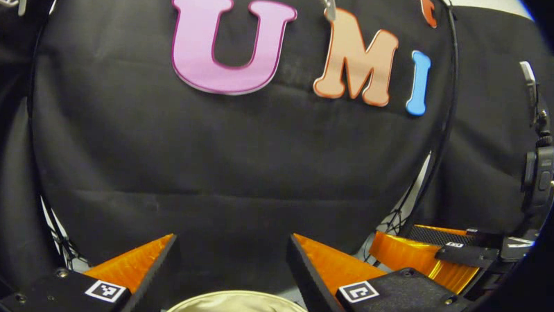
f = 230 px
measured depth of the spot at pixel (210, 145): 49.2 centimeters
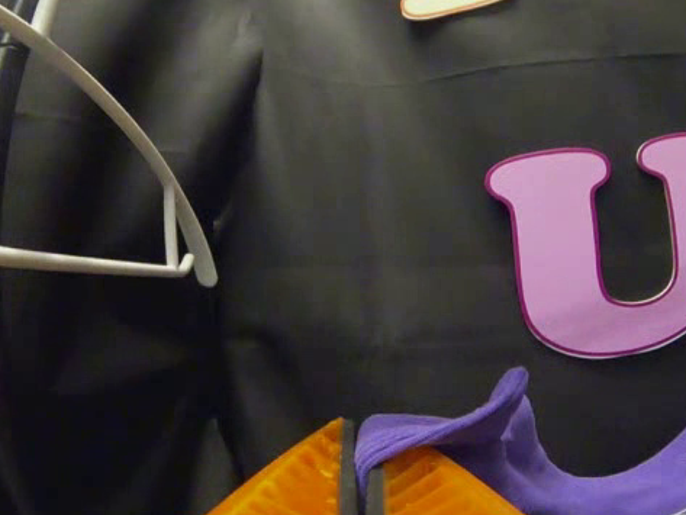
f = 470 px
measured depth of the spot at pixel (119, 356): 35.3 centimeters
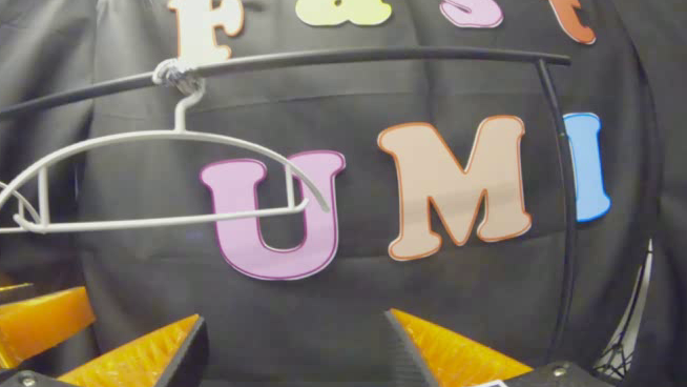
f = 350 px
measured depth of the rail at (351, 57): 34.3 centimeters
